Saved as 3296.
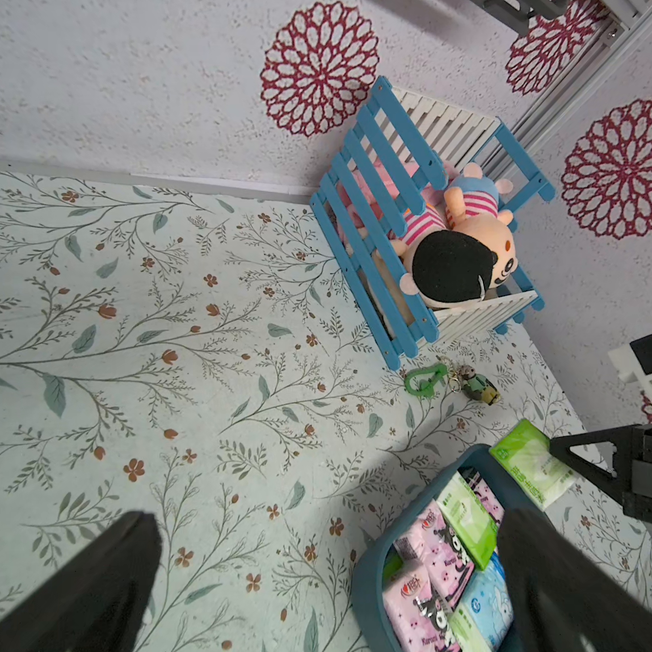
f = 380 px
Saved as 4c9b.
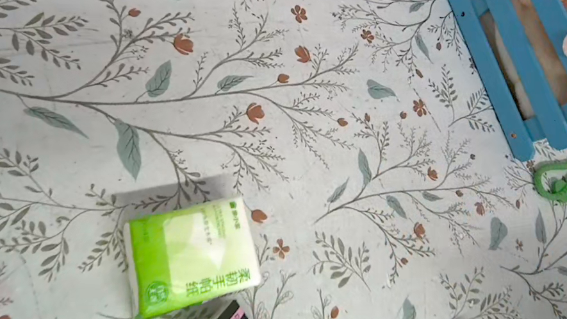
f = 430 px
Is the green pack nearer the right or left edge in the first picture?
Right.
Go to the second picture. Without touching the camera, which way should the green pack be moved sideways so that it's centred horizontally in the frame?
Right.
